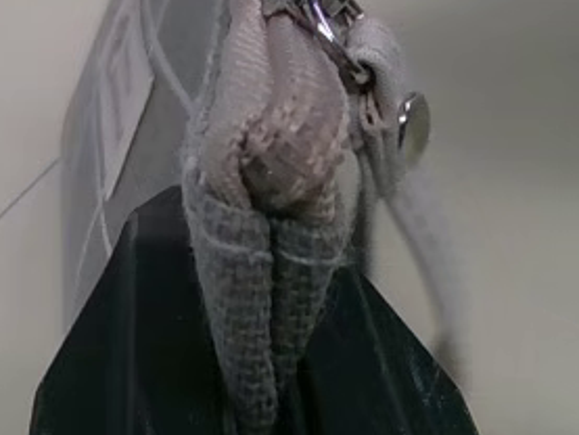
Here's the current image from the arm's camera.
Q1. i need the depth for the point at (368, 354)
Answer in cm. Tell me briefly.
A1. The camera is separated from the point at (368, 354) by 6.7cm.

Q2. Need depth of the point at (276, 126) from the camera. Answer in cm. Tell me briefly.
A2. In camera coordinates, the point at (276, 126) has a depth of 6.2cm.

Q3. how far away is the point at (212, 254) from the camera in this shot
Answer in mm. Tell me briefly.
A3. From where the picture was taken, the point at (212, 254) is about 64mm away.

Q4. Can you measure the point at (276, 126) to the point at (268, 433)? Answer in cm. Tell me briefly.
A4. The Euclidean distance from the point at (276, 126) to the point at (268, 433) measures 2.4cm.

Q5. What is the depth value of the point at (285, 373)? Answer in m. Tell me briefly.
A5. The point at (285, 373) appears at a camera distance of 0.066m.

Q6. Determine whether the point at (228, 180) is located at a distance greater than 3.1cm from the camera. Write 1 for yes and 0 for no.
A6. 1

